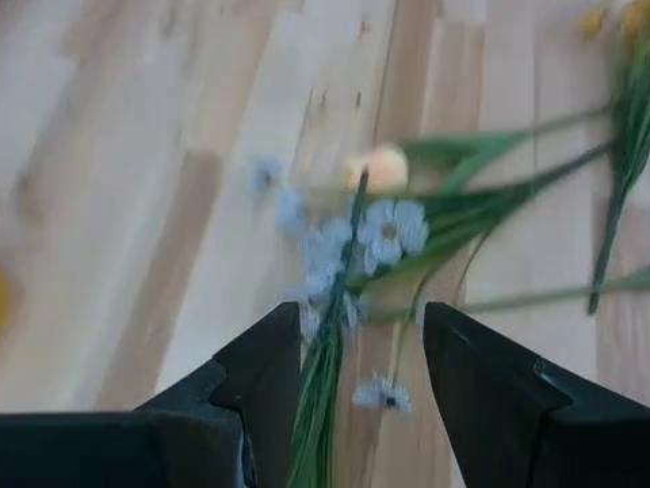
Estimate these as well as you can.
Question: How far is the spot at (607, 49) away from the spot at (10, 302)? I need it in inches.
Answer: The distance is about 19.5 inches.

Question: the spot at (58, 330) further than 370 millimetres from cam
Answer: No.

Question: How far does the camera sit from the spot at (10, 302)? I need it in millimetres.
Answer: 265 millimetres from the camera.

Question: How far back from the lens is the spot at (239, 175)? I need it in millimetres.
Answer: The depth is 309 millimetres.

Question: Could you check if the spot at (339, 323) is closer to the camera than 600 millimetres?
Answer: Yes.

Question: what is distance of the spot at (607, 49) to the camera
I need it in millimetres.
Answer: Maybe 379 millimetres.

